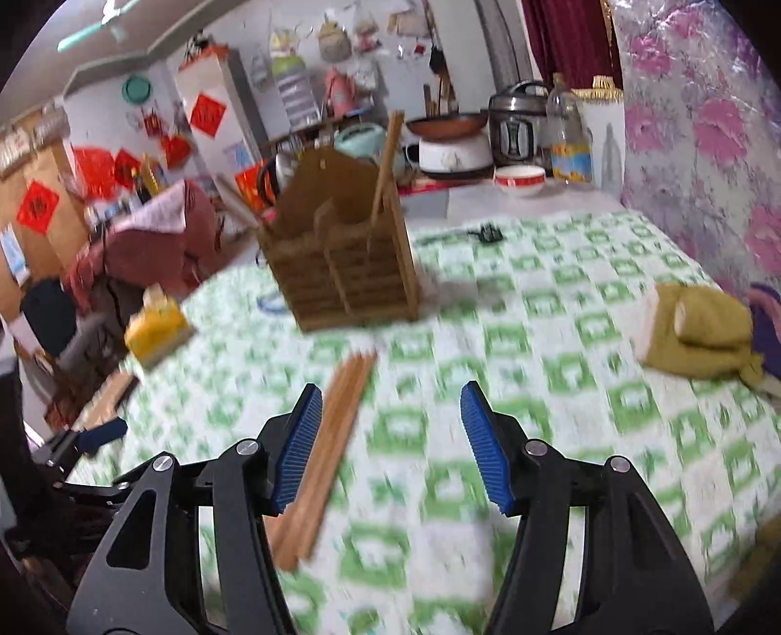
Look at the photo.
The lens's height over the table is 19.3 cm.
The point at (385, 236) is 9.6 cm above the table.
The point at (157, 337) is 3.8 cm above the table.
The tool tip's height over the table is 9.1 cm.
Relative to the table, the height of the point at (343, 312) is 1.8 cm.
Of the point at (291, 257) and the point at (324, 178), the point at (324, 178) is higher.
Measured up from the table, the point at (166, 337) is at 2.8 cm.
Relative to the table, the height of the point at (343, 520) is 0.0 cm.
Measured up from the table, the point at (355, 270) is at 6.7 cm.
